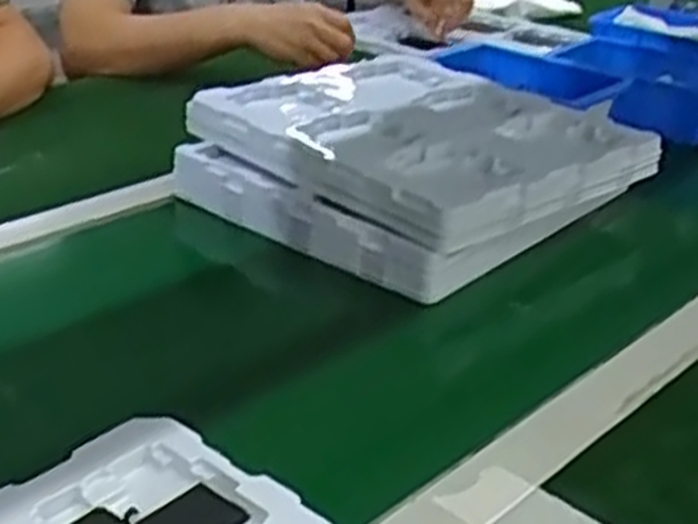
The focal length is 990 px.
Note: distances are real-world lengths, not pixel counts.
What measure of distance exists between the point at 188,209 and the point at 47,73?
1.102 feet

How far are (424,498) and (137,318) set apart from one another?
0.668 m

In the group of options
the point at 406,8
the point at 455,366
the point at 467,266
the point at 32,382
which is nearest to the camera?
the point at 467,266

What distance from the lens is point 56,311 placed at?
1121mm

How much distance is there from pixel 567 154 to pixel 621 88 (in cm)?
24.1

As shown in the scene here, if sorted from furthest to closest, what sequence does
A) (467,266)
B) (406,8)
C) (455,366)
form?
1. (406,8)
2. (455,366)
3. (467,266)

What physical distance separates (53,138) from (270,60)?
0.899 feet

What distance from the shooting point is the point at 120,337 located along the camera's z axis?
113.0cm

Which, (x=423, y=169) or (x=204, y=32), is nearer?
(x=423, y=169)

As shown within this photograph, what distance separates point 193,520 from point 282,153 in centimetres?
37.8

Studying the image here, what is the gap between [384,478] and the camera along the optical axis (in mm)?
916

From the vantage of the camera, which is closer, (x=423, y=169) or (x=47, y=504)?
(x=47, y=504)

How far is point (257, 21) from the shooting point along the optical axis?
44.10 inches

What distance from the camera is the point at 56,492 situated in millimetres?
500

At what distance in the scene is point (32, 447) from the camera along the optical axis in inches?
44.83

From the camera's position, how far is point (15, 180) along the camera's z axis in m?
0.904

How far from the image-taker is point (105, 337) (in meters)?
1.129

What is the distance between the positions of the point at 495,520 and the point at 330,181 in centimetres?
33.5

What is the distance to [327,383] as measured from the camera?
0.919 m

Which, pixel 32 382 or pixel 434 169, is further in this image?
pixel 32 382

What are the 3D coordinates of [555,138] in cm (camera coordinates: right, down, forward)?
(17.5, -10.5, 85.1)

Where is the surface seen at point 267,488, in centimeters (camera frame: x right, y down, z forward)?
(-4.1, 11.6, 50.4)

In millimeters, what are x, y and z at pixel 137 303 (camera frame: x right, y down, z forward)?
(-239, 47, 1119)
